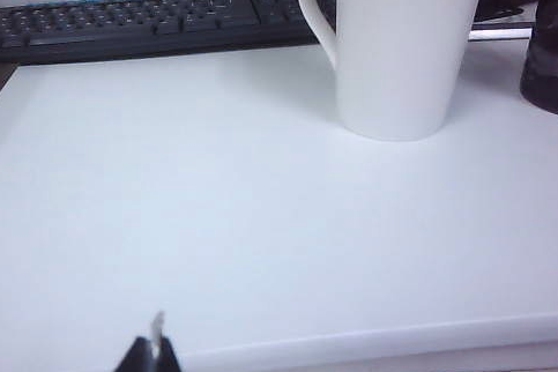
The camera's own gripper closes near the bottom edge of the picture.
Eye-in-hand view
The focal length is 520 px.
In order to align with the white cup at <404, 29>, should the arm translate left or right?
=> right
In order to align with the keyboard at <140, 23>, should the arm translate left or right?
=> left
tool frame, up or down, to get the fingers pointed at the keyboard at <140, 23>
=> down
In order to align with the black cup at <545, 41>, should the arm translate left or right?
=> right
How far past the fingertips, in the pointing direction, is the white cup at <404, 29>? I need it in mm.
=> 226
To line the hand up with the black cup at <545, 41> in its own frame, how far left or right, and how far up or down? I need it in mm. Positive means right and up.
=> (230, -28)
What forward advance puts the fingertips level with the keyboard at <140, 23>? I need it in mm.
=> 427
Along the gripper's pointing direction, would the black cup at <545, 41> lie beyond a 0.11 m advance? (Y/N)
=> Y
